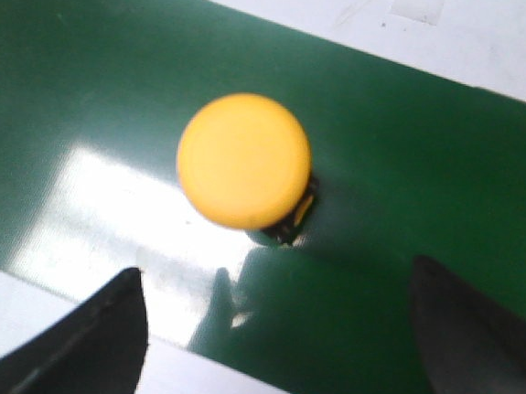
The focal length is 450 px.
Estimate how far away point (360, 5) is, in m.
0.28
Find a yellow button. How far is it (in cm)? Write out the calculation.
Position in the image: (244, 161)
Edges: (229, 227), (271, 99)
Span in the image = √((271 − 229)² + (227 − 99)²) = 135 px
Physical span ≈ 3.4 cm
Distance from the camera = focal length × physical span / span in the image = 450 × 3.4 / 135 = 11.3 cm
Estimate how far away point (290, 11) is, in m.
0.28
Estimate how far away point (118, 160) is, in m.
0.20
